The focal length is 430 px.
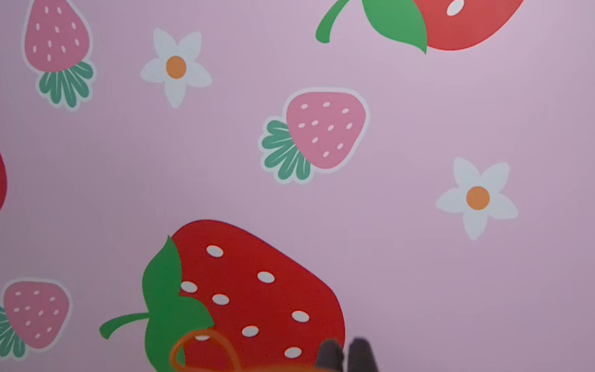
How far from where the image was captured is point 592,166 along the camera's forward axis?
1.033ft

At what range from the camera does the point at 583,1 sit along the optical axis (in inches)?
11.36

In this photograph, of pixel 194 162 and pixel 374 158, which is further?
pixel 194 162

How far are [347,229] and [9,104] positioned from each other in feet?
1.07

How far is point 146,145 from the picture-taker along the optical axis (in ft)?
1.31

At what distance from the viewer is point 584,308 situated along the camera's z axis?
1.123 ft

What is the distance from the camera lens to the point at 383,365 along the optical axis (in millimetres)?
395

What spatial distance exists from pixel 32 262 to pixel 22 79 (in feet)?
0.53

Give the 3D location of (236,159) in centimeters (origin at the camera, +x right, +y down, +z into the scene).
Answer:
(-5.0, -2.4, 38.4)

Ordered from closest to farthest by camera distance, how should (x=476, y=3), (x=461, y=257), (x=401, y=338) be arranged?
(x=476, y=3)
(x=461, y=257)
(x=401, y=338)

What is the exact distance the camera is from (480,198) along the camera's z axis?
1.122ft

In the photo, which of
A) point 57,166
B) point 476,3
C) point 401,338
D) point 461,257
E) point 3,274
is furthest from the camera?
point 3,274

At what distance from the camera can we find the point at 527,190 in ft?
1.09

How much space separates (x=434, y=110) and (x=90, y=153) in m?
0.31

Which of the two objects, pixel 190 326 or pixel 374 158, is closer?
pixel 374 158

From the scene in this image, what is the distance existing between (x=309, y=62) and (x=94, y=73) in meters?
0.19

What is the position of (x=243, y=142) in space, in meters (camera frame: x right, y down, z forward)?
(-0.044, -0.038, 0.379)

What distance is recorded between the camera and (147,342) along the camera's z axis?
44.2 cm

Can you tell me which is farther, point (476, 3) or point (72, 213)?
point (72, 213)

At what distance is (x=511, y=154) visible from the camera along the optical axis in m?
0.33

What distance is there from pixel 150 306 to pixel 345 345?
18.2 centimetres

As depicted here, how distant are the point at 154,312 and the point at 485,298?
0.29 m

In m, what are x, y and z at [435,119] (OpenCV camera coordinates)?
(0.113, -0.051, 0.336)
